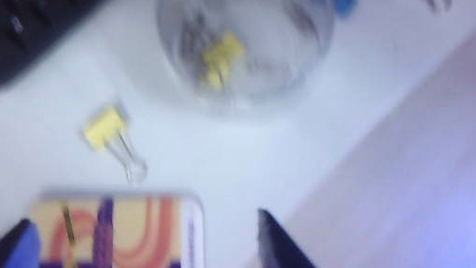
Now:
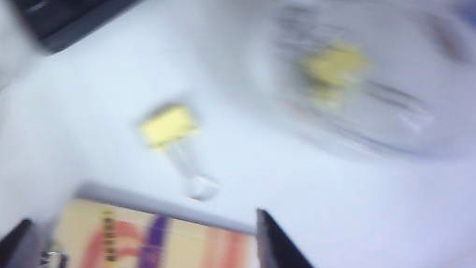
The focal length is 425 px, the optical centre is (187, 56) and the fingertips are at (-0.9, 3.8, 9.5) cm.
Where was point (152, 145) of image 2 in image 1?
[95, 145]
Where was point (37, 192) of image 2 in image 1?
[7, 203]
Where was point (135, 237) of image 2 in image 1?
[90, 220]
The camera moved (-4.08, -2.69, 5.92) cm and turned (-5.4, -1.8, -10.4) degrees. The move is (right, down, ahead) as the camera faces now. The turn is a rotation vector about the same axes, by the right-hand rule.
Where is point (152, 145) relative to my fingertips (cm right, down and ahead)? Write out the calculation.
Match in image 1: (95, 145)
Lens distortion: small
With the camera's turn undone = (95, 145) rotated by (5.4, 1.8, 10.4) degrees = (99, 87)
Disparity in y = 87 - 145 = -58 px
Pixels from centre = 87 - 56 = 31 px
Depth = (focal length × move down - pixels from centre × move ahead) / disparity = (425 × (-2.69) - 31 × 5.92) / (-58) = (-1143.25 - 183.52) / (-58) = -1326.77 / (-58) = 22.9 cm
Right of the camera = (x - centre x) × depth / focal length = (152 - 187) × 22.9 / 425 = -1.9 cm
Down from the camera = (y - centre y) × depth / focal length = (145 - 56) × 22.9 / 425 = 4.8 cm
From the fingertips = (right, down, depth) - fingertips = (-1.9, 4.8, 22.9) - (-0.9, 3.8, 9.5) = (-1.0, 1.0, 13.4) cm
Between the fingers? no
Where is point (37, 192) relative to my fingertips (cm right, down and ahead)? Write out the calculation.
Match in image 1: (7, 203)
Lens distortion: small
With the camera's turn undone = (7, 203) rotated by (5.4, 1.8, 10.4) degrees = (7, 126)
Disparity in y = 126 - 192 = -66 px
Pixels from centre = 126 - 56 = 70 px
Depth = (focal length × move down - pixels from centre × move ahead) / disparity = (425 × (-2.69) - 70 × 5.92) / (-66) = (-1143.25 - 414.4) / (-66) = -1557.65 / (-66) = 23.6 cm
Right of the camera = (x - centre x) × depth / focal length = (37 - 187) × 23.6 / 425 = -8.3 cm
Down from the camera = (y - centre y) × depth / focal length = (192 - 56) × 23.6 / 425 = 7.6 cm
From the fingertips = (right, down, depth) - fingertips = (-8.3, 7.6, 23.6) - (-0.9, 3.8, 9.5) = (-7.4, 3.8, 14.1) cm
Between the fingers? no
